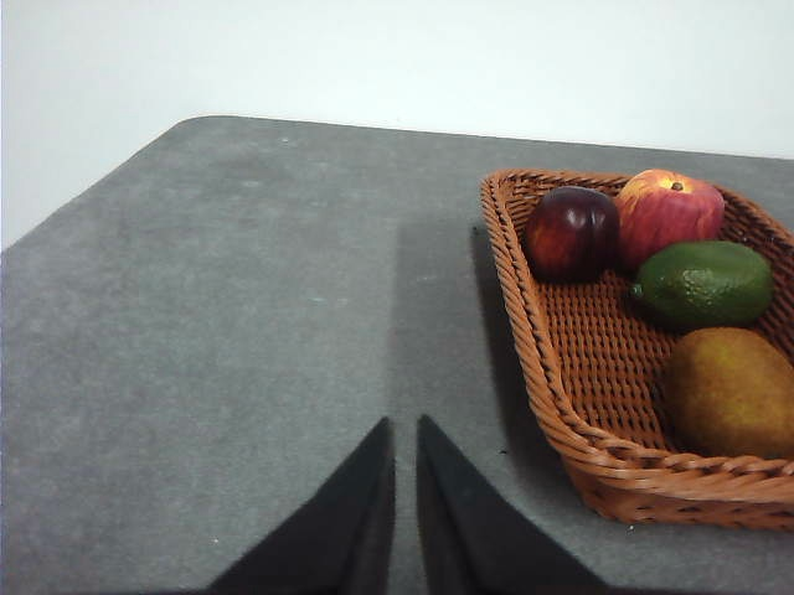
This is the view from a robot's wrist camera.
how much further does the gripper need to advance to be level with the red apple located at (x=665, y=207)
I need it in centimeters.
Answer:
25.4cm.
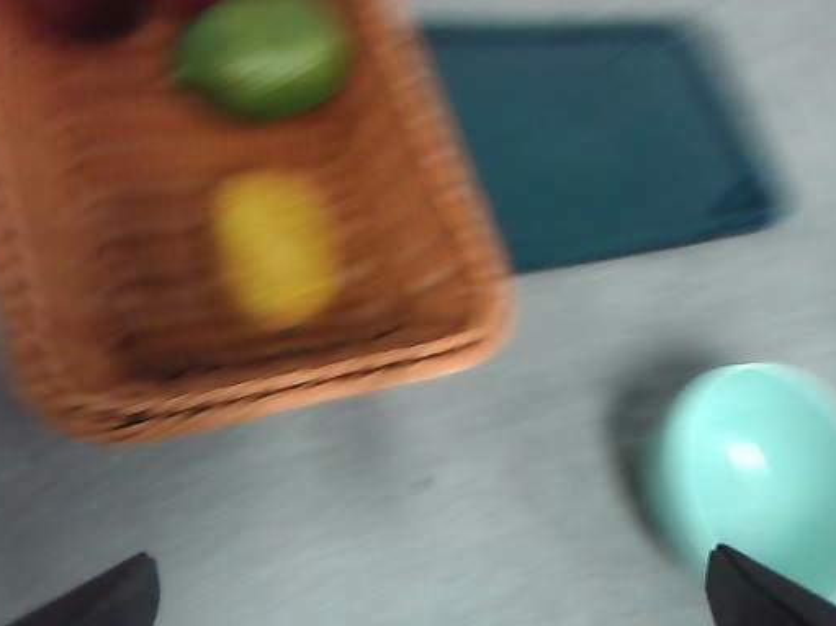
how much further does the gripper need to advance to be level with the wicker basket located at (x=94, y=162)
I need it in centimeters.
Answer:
24.9cm.
